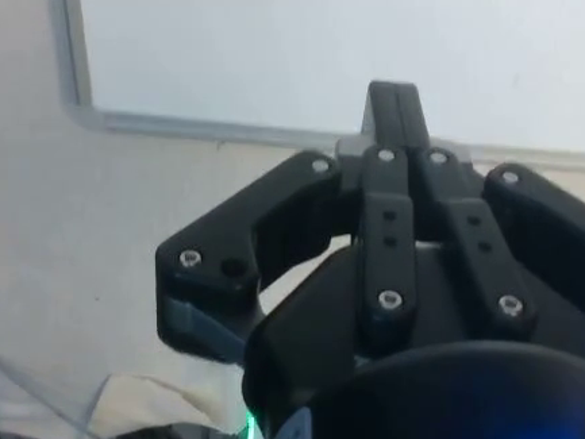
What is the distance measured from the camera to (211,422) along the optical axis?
2.571ft

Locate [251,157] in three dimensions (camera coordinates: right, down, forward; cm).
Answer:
(-3.0, -4.5, 60.0)

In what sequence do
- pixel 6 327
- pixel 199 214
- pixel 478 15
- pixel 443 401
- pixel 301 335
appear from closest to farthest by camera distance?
pixel 443 401
pixel 301 335
pixel 478 15
pixel 199 214
pixel 6 327

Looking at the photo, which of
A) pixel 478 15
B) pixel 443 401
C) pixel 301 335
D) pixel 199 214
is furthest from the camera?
pixel 199 214

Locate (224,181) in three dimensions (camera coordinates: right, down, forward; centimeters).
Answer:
(-5.1, -2.8, 61.7)

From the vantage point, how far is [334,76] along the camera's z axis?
0.55 m

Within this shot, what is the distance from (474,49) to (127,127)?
24.2 centimetres

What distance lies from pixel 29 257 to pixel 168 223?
5.00 inches

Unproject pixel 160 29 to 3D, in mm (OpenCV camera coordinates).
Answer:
(-84, -121, 528)

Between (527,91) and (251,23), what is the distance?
188mm

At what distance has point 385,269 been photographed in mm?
149

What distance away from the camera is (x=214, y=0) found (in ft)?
1.69

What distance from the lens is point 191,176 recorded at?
61.5cm

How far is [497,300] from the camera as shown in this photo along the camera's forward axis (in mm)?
140

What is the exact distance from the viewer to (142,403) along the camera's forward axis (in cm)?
80.0

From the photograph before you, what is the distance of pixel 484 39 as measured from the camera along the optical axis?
0.53 metres

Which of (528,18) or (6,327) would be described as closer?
(528,18)

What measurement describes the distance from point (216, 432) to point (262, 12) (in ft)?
1.58

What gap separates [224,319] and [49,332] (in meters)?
0.63

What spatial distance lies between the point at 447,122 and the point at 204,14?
0.18 metres

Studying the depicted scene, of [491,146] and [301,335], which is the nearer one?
[301,335]

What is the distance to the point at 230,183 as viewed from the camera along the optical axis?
2.027ft

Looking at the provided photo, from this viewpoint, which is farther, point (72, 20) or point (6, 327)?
point (6, 327)
